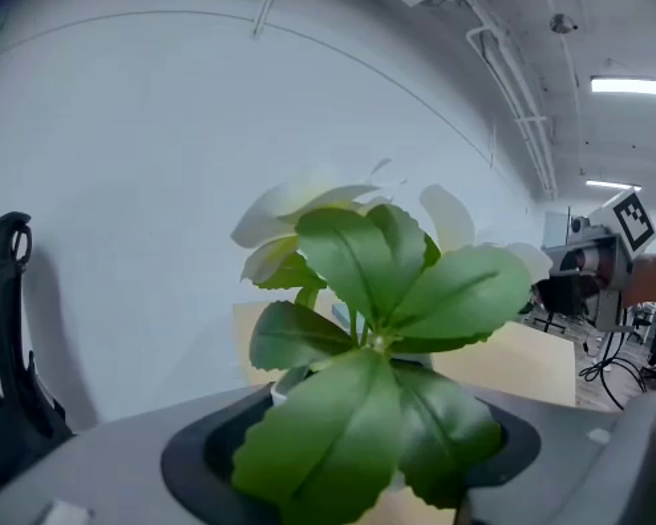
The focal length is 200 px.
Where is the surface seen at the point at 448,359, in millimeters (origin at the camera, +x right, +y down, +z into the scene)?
(308, 246, 420)

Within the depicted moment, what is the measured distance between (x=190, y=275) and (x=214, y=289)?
110 mm

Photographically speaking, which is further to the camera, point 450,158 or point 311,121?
point 450,158

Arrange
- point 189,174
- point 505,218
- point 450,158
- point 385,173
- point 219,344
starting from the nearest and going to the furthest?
point 189,174 < point 219,344 < point 385,173 < point 450,158 < point 505,218

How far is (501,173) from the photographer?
204.3 cm

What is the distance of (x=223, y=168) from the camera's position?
75.1cm

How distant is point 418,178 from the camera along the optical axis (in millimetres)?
1278

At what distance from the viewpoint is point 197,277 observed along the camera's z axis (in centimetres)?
75.6

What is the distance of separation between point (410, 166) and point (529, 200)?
4.037m

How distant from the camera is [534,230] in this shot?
353.7 cm

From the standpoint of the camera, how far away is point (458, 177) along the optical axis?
1.533 meters

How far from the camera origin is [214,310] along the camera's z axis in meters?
0.799

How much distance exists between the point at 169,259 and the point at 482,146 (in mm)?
2821

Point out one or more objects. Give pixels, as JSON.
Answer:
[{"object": "leaves", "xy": [372, 354]}]

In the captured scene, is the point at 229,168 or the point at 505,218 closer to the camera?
the point at 229,168

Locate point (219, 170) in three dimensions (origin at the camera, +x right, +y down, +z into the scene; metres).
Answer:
(-0.434, -0.371, 0.746)

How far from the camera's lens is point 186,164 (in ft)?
2.235

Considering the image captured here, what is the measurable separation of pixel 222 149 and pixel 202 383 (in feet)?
3.367
